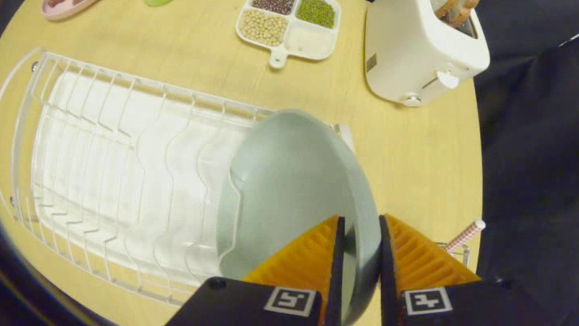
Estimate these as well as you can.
How far away does pixel x=390, y=123 sit from the point where this was shot (centimeters)? Answer in JSON.
Answer: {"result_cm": 40.4}
pixel x=442, y=58 further than 13 centimetres from cam
Answer in JSON.
Answer: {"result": true}
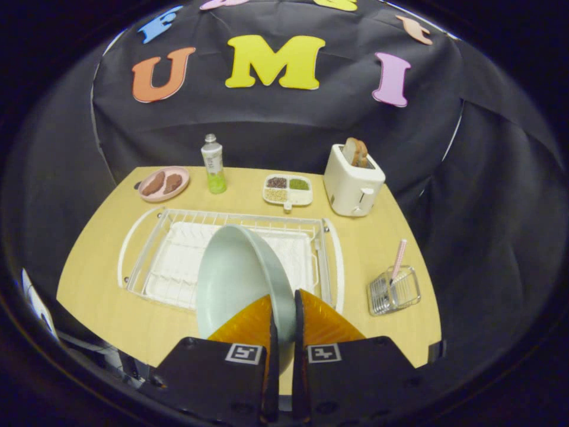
How far away does pixel x=341, y=209 sit from the point where this was shot (centimeters)? Answer in JSON.
Answer: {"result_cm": 55.6}
pixel x=211, y=203 further than 34 centimetres from cam
Answer in JSON.
Answer: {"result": true}
